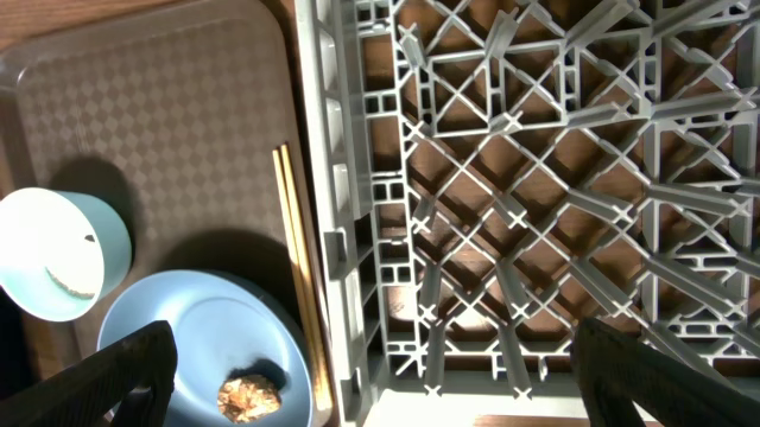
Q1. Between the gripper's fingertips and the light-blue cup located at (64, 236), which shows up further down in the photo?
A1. The gripper's fingertips are further down in the photo.

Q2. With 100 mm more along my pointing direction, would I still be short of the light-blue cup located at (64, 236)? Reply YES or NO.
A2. YES

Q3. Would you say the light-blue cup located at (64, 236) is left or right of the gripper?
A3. The lateral correction needed for the light-blue cup located at (64, 236) is to the left.

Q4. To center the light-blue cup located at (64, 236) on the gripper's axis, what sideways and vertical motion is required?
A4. In the end effector's frame, pointing the fingers straight at the light-blue cup located at (64, 236) calls for a shift of 303 mm to the left and 104 mm down.

